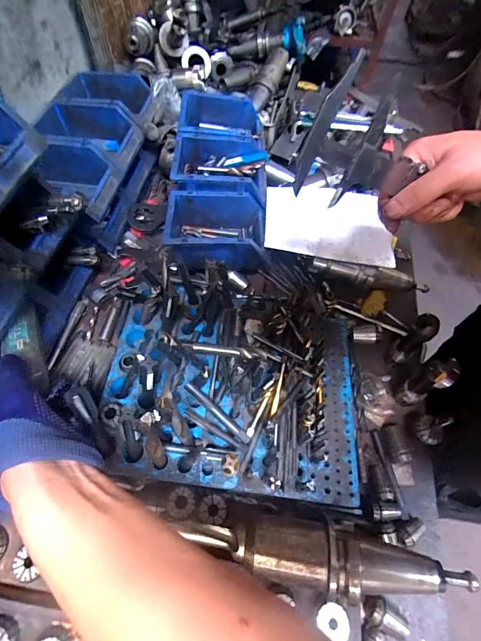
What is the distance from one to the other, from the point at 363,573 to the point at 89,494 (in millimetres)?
242

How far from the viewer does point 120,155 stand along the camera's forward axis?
489 mm

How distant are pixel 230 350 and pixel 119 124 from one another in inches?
16.78

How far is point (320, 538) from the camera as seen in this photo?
318 mm

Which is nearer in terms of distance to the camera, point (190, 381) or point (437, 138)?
point (437, 138)

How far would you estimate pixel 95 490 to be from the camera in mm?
236

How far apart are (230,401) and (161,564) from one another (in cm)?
20.4

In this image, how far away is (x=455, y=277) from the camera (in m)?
1.45

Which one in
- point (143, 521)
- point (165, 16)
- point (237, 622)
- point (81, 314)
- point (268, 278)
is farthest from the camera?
point (165, 16)

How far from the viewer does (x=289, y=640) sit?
0.18 meters

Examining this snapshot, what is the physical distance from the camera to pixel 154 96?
1.833ft

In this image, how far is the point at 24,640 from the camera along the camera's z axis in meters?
0.29

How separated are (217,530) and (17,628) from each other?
0.562ft

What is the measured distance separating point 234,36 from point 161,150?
346 millimetres

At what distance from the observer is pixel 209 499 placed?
35.7 centimetres

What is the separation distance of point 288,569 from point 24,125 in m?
0.49

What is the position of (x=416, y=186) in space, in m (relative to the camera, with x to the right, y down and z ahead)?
(0.158, -0.122, 0.289)

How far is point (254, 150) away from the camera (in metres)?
0.51

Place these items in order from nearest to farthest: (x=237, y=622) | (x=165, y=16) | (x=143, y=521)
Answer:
(x=237, y=622), (x=143, y=521), (x=165, y=16)

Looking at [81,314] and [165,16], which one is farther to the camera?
[165,16]

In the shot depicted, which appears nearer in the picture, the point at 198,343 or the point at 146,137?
the point at 198,343

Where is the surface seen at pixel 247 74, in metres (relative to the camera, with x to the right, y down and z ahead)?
(0.014, -0.508, 0.634)

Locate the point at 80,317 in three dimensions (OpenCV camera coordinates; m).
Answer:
(-0.229, -0.007, 0.470)
